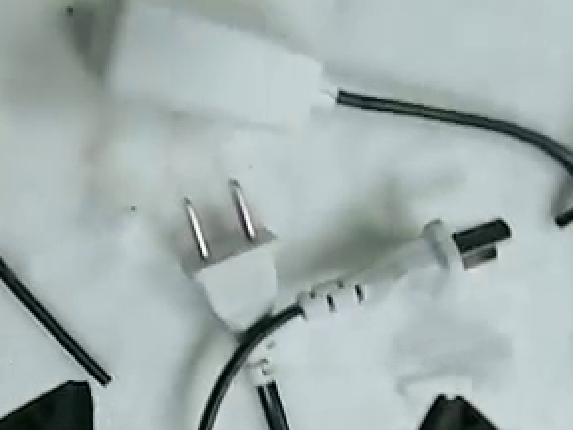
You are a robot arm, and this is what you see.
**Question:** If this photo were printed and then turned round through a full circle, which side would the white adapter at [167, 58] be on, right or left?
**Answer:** left

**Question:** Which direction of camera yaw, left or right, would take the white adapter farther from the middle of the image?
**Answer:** right

